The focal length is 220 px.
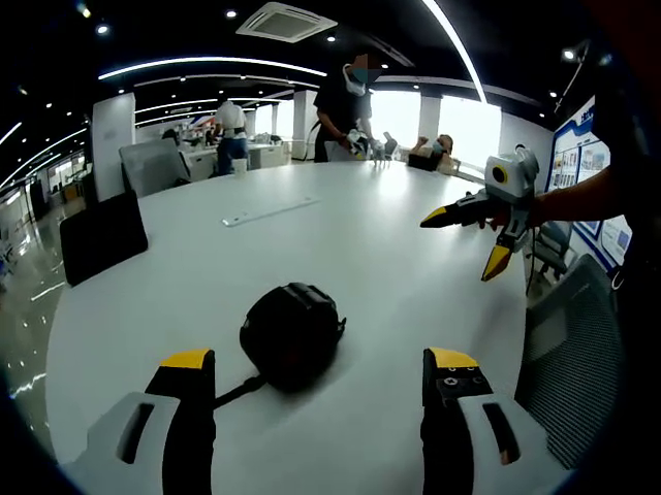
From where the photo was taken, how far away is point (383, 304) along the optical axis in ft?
0.911

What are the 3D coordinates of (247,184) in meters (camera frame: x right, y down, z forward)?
(-0.314, -0.261, 0.799)

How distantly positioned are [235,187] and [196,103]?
609.4cm

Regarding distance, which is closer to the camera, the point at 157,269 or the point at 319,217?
the point at 157,269

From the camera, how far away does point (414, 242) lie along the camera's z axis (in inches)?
17.38

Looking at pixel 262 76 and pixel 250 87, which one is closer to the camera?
pixel 262 76

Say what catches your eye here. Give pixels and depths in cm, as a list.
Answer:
- tape measure (292, 334): 14.4 cm
- table (351, 206): 61.5 cm

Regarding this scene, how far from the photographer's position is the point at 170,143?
35.52 inches

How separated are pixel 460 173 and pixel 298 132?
4.745 metres

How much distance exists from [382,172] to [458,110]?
14.826 ft

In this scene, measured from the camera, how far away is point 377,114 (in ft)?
16.492

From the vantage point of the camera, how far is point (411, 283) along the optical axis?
1.053 ft

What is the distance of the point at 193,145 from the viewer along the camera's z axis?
11.339 ft

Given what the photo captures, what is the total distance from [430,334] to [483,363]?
0.085m

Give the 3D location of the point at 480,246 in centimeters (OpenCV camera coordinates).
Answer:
(39.4, -0.7, 45.3)

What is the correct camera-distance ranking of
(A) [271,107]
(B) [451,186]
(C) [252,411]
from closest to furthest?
(C) [252,411] → (B) [451,186] → (A) [271,107]

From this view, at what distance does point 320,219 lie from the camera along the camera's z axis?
0.519m

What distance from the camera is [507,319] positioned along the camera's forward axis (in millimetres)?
241
